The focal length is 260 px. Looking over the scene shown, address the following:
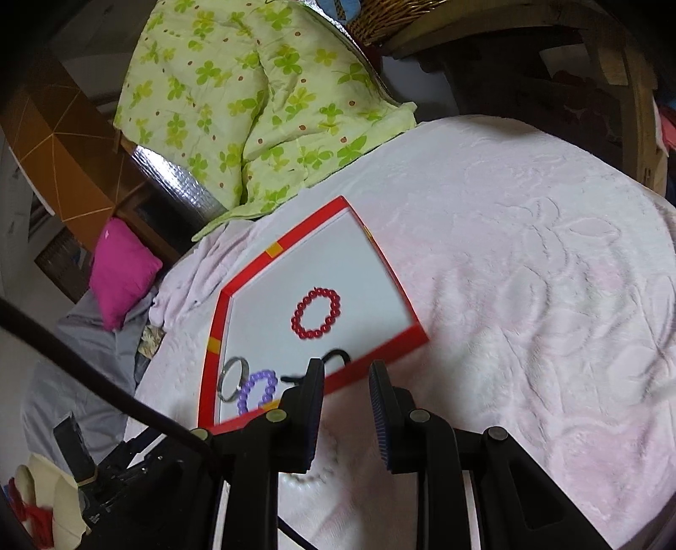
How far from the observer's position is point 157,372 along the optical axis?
51.6 cm

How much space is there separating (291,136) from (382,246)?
2.062ft

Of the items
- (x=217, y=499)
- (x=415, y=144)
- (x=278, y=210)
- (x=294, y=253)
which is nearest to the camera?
(x=217, y=499)

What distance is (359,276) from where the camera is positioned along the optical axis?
28.0 cm

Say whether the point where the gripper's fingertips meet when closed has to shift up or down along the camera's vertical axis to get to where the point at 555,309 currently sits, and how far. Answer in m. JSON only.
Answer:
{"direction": "up", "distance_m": 0.029}

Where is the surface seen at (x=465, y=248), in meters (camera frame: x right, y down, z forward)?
(0.119, -0.048, 0.229)

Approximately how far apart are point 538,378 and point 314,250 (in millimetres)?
315

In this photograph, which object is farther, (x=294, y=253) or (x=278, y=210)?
(x=278, y=210)

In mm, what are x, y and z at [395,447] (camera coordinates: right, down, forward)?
(17, 47, 71)

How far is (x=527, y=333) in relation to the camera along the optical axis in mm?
149

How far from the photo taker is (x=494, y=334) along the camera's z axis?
165 millimetres

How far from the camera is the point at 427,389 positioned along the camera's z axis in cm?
17.0

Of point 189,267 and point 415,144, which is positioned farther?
point 189,267

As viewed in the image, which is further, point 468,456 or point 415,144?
point 415,144

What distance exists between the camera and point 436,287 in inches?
8.82

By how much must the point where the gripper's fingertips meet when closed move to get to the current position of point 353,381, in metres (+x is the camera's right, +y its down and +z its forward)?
(0.008, 0.032, 0.077)

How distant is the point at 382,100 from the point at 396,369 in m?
0.834

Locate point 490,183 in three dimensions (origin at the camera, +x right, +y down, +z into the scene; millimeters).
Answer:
(181, -140, 258)

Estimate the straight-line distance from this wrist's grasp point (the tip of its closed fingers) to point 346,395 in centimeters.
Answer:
8.8

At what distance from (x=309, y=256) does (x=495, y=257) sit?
247mm

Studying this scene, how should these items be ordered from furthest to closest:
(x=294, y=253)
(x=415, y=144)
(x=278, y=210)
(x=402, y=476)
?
(x=278, y=210)
(x=415, y=144)
(x=294, y=253)
(x=402, y=476)

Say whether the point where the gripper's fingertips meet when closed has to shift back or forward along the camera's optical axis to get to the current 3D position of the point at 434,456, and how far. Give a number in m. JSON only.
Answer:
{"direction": "back", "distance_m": 0.069}

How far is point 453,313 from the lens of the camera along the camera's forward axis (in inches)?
7.78

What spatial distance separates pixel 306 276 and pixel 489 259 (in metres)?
0.223

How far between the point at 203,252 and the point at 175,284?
170 mm

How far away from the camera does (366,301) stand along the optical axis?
0.829 ft

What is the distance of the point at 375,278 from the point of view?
266mm
